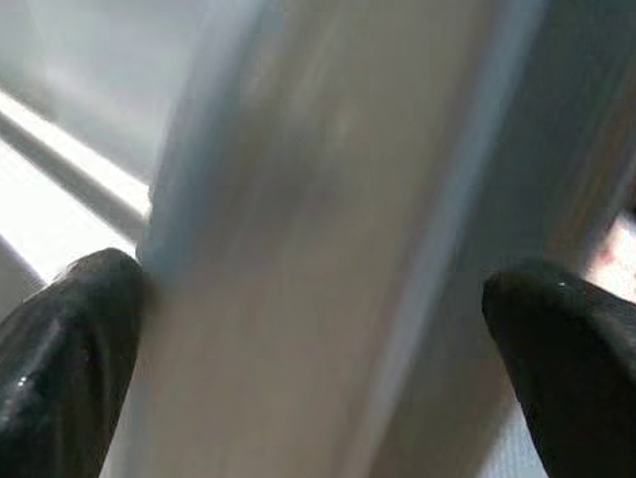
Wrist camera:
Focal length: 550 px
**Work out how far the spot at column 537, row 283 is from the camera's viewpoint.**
8.9 centimetres, roughly.

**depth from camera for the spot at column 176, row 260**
Somewhere near 10.4 centimetres.

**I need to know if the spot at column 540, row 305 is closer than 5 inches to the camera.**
Yes.

